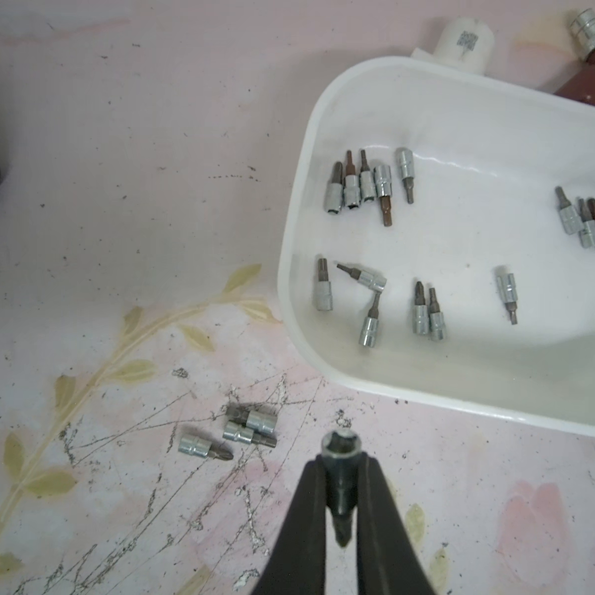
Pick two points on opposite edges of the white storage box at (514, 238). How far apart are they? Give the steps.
Physical size ≈ 16.4 cm
Edge pixels: (481, 413), (543, 93)
Size in pixels = √((543 − 481)² + (413 − 93)²) = 326 px
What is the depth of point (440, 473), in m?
0.23
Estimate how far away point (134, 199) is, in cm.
22.4
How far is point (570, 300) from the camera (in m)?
0.24
